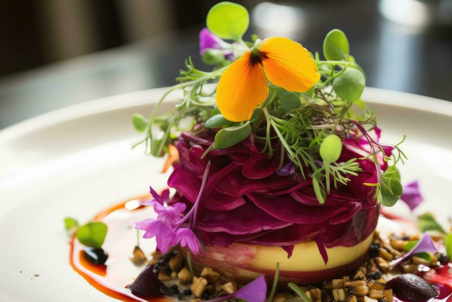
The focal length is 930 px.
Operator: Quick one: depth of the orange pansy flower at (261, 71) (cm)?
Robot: approximately 33.8 cm
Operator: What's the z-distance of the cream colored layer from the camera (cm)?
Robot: approximately 36.0 cm
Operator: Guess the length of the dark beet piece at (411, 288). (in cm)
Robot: approximately 2.0 cm
